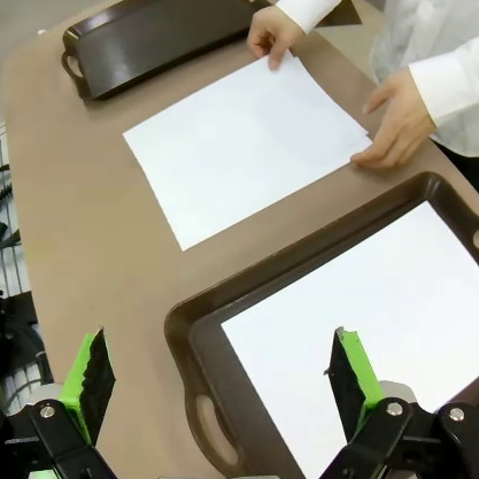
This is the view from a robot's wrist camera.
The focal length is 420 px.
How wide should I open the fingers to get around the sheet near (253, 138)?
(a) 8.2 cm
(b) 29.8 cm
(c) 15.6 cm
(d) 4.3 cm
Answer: (b) 29.8 cm
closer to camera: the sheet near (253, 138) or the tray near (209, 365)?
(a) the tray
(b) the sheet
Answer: (a) the tray
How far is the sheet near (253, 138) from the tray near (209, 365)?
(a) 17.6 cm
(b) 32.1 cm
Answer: (b) 32.1 cm
